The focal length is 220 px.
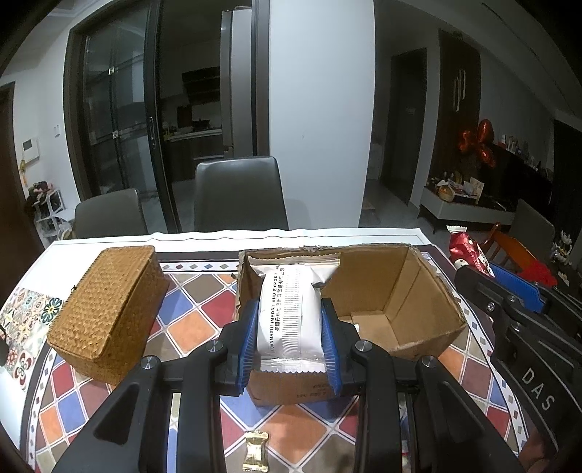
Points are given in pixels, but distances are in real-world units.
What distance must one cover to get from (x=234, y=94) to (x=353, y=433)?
1.576 metres

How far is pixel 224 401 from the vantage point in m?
0.242

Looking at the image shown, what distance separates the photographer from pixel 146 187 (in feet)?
4.790

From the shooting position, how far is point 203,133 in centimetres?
277.3

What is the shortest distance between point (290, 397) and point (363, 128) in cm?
132.5

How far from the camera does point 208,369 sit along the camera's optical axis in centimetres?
6.4

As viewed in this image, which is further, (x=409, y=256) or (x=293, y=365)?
(x=409, y=256)

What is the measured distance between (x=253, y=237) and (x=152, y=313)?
32.0 cm

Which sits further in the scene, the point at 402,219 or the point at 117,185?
the point at 402,219

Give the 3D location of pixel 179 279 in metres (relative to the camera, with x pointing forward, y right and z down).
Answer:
(0.439, -0.235, 0.070)

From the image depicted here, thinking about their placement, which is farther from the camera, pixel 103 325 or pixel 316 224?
pixel 316 224

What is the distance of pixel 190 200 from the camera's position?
2.574m

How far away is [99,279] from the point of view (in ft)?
0.964

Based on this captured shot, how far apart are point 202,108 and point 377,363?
378.8cm

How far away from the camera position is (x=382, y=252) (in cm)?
28.2

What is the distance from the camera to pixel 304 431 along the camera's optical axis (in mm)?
211

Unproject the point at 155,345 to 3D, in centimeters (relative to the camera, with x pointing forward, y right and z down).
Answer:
(30.2, -22.4, 16.5)
